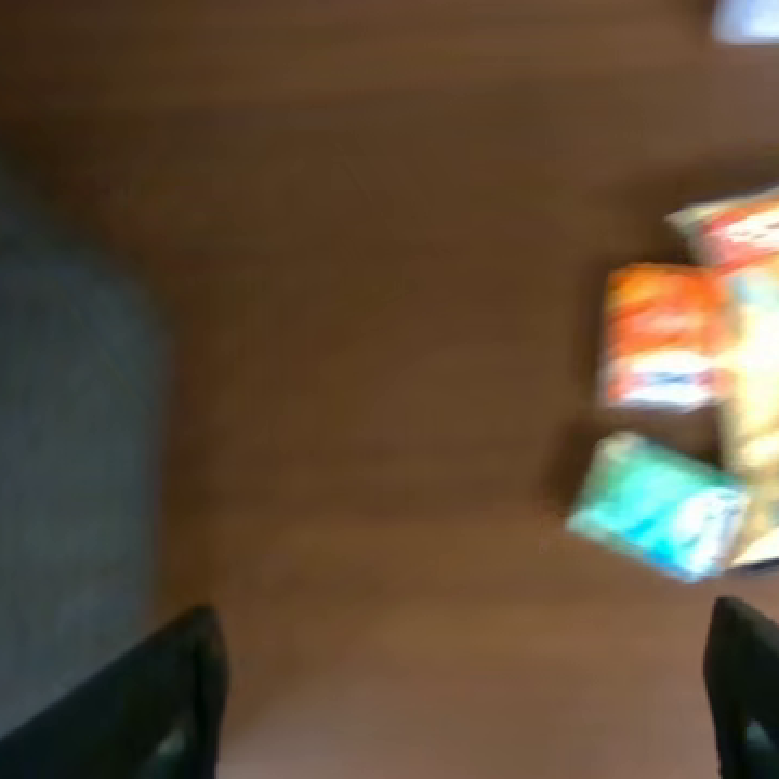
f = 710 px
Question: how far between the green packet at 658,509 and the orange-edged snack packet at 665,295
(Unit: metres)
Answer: 0.117

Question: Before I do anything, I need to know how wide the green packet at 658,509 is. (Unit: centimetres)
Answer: 8.0

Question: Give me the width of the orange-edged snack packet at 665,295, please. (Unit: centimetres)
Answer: 6.2

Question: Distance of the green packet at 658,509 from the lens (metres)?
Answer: 0.370

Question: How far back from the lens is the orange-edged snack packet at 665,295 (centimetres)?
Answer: 38.7

